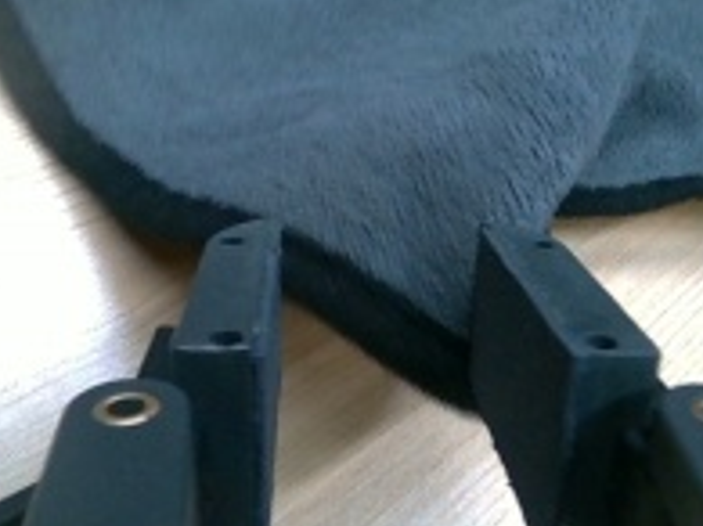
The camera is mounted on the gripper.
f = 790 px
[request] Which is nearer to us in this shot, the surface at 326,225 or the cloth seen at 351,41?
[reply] The surface at 326,225 is closest.
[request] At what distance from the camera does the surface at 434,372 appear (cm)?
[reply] Looks like 12.8 cm.
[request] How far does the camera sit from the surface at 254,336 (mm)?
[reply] Maybe 79 mm.
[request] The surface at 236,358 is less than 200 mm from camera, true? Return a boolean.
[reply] true
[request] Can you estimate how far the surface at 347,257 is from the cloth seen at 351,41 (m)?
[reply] Roughly 0.091 m in a straight line.
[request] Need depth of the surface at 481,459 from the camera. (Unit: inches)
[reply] It's 6.7 in away.
